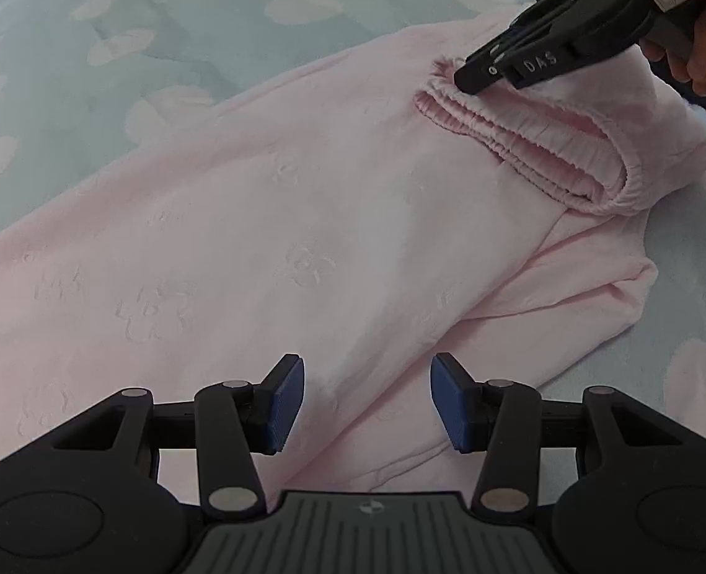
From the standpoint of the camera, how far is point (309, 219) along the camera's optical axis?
0.269m

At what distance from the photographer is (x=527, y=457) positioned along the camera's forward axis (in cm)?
7.1

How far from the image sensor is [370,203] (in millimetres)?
273

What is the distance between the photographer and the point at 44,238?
0.268 m

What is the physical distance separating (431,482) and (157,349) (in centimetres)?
15.4

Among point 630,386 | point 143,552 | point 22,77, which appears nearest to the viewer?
point 143,552

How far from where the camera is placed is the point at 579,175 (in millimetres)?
258

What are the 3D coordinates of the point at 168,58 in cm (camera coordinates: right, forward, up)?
(-16.8, 35.8, 20.2)

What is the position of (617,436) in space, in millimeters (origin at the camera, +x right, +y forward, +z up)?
(47, 71, -28)

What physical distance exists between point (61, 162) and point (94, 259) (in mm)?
111

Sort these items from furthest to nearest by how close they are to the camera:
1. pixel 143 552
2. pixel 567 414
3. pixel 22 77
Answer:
pixel 22 77 > pixel 567 414 > pixel 143 552

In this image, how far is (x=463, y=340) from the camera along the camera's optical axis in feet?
0.762

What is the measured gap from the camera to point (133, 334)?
0.236m

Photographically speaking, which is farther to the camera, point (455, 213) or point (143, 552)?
point (455, 213)

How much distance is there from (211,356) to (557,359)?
180mm

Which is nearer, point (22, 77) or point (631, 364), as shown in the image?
point (631, 364)

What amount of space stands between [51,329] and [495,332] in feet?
0.838

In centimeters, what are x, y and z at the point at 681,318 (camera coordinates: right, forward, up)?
(19.9, 23.0, -2.2)

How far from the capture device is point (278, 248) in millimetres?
260

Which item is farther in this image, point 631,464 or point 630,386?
point 630,386

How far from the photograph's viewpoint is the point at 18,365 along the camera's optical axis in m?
0.226

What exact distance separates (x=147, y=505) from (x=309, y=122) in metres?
0.288

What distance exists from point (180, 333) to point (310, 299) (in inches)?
2.88
